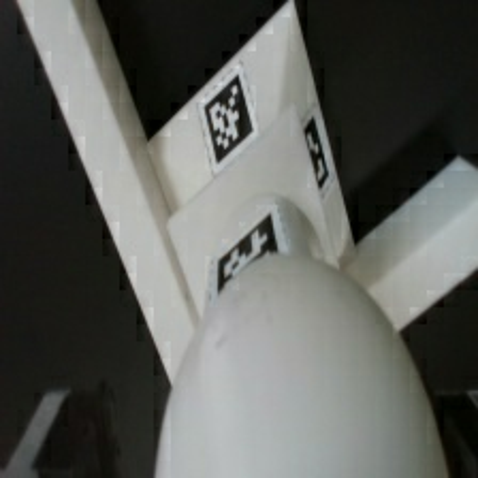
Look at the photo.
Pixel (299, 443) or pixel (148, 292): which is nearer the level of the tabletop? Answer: Pixel (148, 292)
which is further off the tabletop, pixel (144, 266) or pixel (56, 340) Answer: Pixel (144, 266)
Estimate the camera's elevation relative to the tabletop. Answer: About 18.4cm
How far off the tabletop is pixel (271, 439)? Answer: About 13.7cm
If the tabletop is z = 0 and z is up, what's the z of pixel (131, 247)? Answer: About 3.1cm
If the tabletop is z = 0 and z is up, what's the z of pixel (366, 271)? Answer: About 2.0cm
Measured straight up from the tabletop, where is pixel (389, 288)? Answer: About 3.0cm
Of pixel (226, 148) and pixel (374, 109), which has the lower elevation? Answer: Pixel (374, 109)
